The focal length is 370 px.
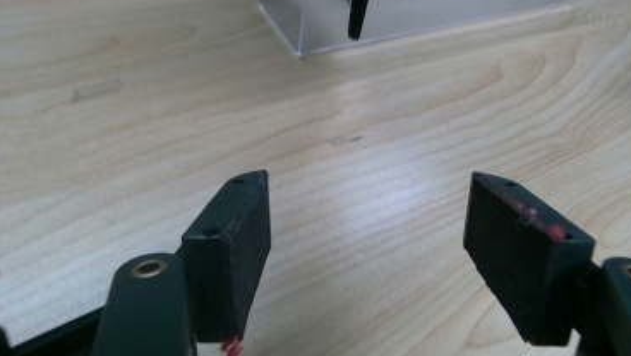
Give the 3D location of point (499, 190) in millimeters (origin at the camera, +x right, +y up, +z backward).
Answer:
(43, -3, -84)

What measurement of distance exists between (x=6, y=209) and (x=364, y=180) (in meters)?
0.148

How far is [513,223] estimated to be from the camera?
0.253ft

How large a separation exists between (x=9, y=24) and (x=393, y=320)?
0.247 meters

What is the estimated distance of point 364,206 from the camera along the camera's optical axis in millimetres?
174

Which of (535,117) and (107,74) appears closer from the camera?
(107,74)

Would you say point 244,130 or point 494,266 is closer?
point 494,266

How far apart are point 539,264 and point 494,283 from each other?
0.057ft

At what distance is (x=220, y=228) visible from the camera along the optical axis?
0.072 metres

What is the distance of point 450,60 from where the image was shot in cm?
25.2

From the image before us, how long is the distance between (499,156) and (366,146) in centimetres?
8.0

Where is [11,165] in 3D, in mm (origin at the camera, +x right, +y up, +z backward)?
(-126, 5, -160)

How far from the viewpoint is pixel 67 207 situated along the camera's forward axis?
0.152 metres

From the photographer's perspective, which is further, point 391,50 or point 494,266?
point 391,50

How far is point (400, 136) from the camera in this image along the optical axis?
0.667 feet

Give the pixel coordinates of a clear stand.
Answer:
(415, 5)

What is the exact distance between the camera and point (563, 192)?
0.650 feet

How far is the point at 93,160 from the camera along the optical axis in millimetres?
167
